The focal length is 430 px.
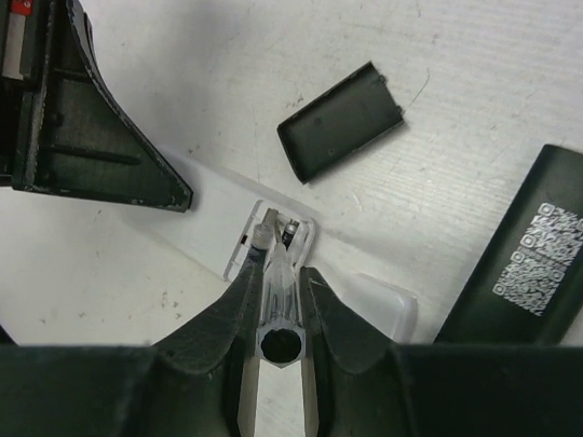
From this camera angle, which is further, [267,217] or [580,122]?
[267,217]

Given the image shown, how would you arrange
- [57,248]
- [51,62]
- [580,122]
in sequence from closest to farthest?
[580,122], [51,62], [57,248]

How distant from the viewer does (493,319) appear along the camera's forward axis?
0.550 ft

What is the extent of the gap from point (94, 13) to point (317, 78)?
24.1 cm

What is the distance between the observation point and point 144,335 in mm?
283

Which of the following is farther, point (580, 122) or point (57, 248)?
point (57, 248)

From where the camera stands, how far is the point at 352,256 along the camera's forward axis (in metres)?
0.22

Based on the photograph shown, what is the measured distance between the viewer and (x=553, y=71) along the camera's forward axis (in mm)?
182

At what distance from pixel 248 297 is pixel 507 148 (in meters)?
0.14

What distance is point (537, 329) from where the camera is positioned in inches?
6.28

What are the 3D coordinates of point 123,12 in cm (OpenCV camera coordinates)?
(-13.6, -16.7, 34.2)

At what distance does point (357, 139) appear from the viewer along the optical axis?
218 millimetres

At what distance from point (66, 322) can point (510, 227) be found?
31.6cm

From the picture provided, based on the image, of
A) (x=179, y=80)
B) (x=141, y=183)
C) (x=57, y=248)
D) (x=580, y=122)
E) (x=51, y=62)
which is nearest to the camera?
(x=580, y=122)

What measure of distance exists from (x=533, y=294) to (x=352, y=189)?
96mm

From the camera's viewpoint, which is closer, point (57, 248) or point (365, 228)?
point (365, 228)

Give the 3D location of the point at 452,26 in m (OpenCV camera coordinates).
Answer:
(0.078, -0.093, 0.206)

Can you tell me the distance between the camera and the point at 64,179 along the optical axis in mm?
219

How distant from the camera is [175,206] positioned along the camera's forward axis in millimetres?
243

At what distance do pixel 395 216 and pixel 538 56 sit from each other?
9.3 centimetres

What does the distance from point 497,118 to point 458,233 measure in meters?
0.06

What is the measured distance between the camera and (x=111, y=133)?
0.23 metres

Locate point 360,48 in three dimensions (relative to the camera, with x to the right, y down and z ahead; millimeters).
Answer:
(37, -92, 230)
